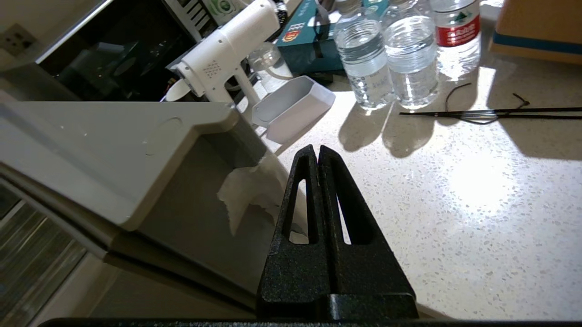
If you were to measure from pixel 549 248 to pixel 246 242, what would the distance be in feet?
1.08

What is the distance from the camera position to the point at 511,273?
0.981 ft

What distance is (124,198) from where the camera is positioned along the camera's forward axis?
9.9 centimetres

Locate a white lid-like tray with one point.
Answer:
(293,106)

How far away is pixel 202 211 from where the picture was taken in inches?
4.63

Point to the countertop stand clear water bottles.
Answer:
(386, 55)

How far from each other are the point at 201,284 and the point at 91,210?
56 mm

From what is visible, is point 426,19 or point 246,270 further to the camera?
point 426,19

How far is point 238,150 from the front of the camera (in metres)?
0.12

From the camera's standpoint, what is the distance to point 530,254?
0.990 feet

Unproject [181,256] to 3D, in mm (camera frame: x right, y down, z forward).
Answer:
(-43, 36, 113)

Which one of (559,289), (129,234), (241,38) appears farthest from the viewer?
(241,38)

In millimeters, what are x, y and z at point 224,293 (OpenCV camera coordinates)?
(-34, 63, 143)

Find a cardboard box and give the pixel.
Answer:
[536, 32]

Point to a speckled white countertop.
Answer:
(478,204)

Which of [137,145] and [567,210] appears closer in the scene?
[137,145]

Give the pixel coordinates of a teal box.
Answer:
(309, 41)

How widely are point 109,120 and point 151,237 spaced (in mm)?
84

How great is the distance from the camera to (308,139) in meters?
0.56

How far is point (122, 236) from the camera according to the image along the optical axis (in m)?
0.10

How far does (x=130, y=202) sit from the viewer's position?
9.6 cm

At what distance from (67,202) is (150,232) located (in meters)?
0.05
